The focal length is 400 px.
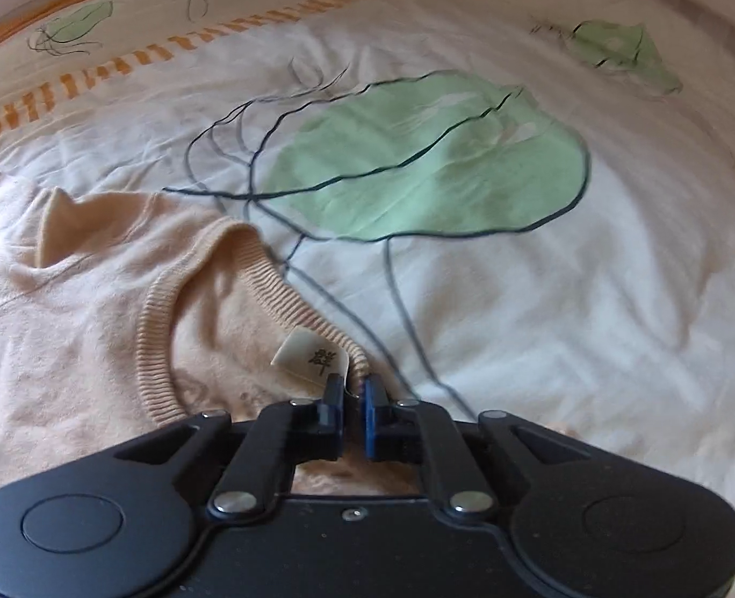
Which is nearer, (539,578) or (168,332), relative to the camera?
(539,578)

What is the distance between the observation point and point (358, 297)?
0.579 ft

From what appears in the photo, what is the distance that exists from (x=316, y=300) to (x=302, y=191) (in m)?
0.095

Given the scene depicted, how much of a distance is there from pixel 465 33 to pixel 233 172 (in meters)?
0.391

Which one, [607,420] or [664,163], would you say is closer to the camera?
[607,420]

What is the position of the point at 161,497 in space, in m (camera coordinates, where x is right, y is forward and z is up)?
(-0.033, 0.052, -0.032)

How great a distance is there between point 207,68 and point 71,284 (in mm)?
324

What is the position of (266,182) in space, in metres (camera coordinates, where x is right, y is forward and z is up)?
(-0.065, 0.246, 0.075)

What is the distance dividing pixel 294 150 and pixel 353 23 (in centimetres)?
32.3

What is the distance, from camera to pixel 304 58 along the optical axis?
38.0cm

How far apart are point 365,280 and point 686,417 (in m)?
0.167

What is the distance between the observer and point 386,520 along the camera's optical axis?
0.055 metres

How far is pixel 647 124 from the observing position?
31.0cm

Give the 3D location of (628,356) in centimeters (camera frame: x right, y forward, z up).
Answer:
(12.1, 15.5, -2.7)

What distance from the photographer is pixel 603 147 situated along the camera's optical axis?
0.860ft

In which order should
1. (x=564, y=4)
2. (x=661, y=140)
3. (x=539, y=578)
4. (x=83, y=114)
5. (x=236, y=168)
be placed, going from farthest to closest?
(x=564, y=4) → (x=83, y=114) → (x=661, y=140) → (x=236, y=168) → (x=539, y=578)

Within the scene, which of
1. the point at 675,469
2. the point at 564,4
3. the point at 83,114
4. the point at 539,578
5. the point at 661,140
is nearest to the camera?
the point at 539,578

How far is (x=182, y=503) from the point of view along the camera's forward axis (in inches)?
2.06

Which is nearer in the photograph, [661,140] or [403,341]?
[403,341]

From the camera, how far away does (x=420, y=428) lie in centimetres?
8.5

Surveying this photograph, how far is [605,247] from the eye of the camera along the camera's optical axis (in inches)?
7.74

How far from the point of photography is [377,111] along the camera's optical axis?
306 mm

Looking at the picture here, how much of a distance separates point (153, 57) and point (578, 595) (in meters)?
0.603
